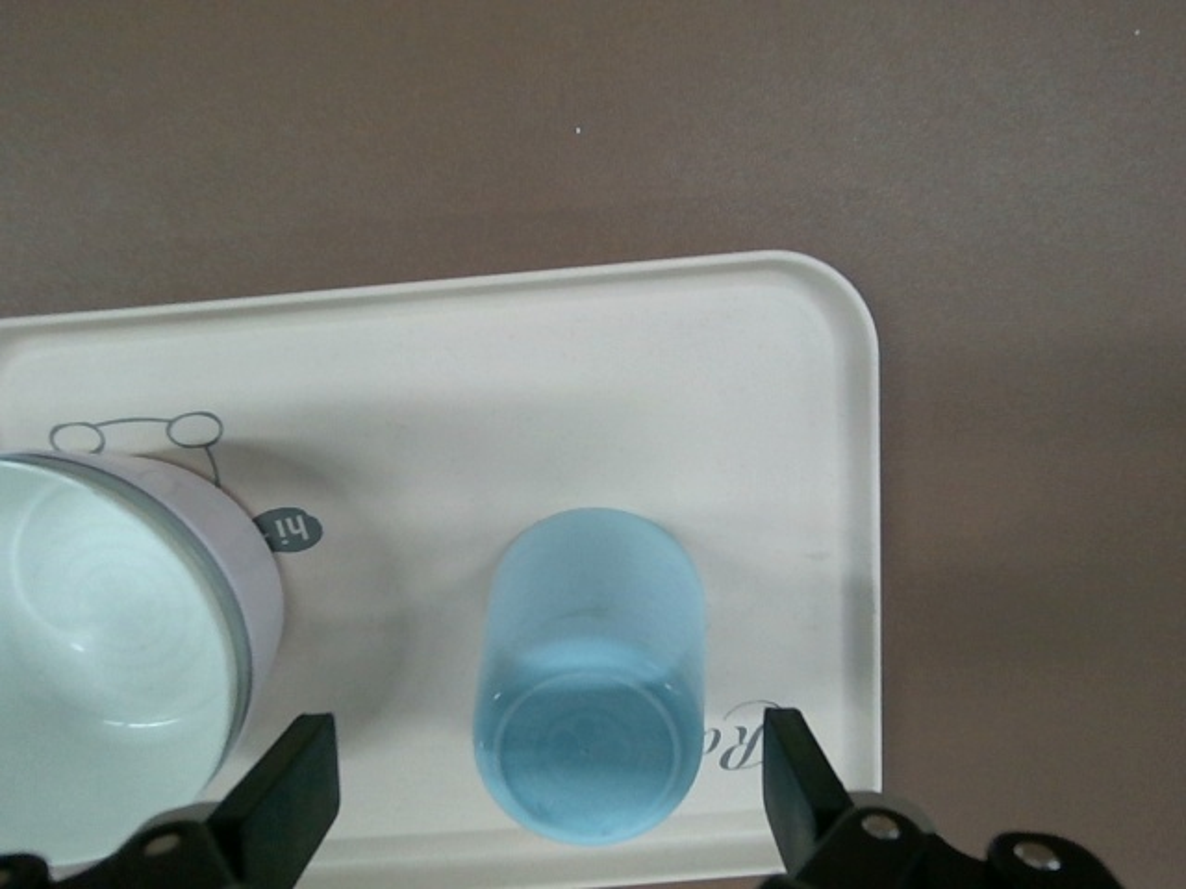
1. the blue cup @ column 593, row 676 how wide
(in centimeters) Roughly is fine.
around 6 centimeters
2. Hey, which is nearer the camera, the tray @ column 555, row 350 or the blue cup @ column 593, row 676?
the blue cup
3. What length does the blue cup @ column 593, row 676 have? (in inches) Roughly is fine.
around 4 inches
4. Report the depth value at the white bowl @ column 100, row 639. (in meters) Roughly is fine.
around 0.24 meters
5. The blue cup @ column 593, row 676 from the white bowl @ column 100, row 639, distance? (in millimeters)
around 181 millimeters
